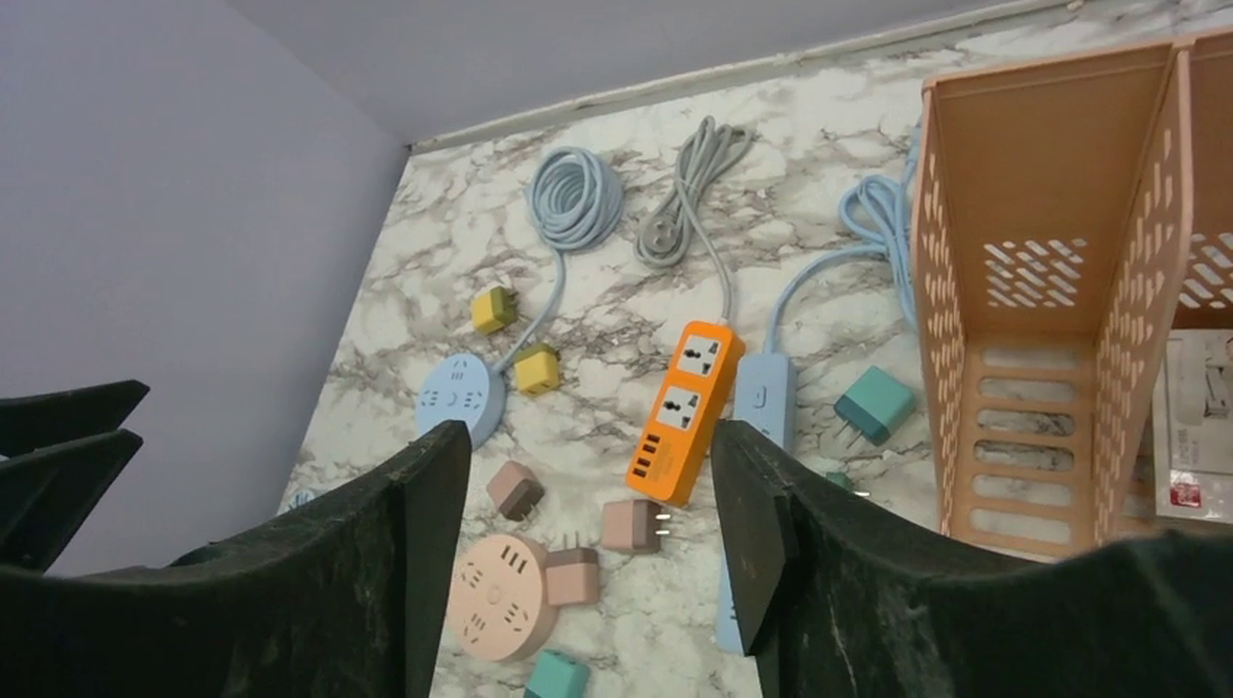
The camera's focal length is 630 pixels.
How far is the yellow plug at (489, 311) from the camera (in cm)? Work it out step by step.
Real span ≈ 5.3 cm
Endpoints: (472, 320), (514, 300)
Span in pixels = sqrt((514 - 472)^2 + (320 - 300)^2) = 47 px
Distance from the camera = focal length * real span / span in pixels = 630 * 5.3 / 47 = 71.0 cm
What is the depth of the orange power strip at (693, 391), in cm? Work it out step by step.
Real span ≈ 15.6 cm
Endpoints: (653, 497), (719, 326)
Span in pixels = sqrt((719 - 653)^2 + (497 - 326)^2) = 183 px
Distance from the camera = focal length * real span / span in pixels = 630 * 15.6 / 183 = 53.7 cm
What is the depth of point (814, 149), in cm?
60.7
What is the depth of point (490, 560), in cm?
58.1
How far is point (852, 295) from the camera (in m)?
0.53
